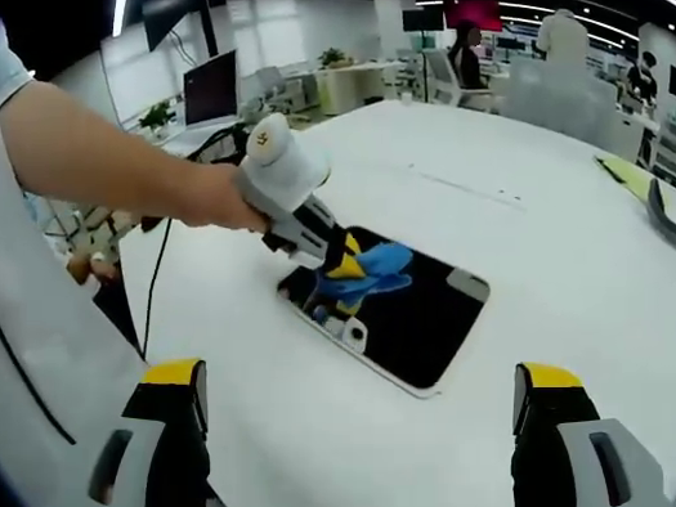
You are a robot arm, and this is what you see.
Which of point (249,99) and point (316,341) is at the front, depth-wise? point (316,341)
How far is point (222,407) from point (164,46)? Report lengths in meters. around 4.392 m
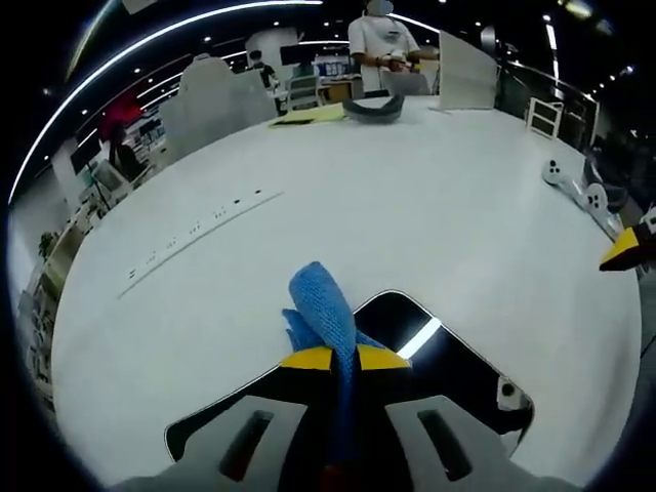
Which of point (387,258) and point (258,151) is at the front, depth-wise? point (387,258)
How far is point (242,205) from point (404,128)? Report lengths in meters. around 0.411 m
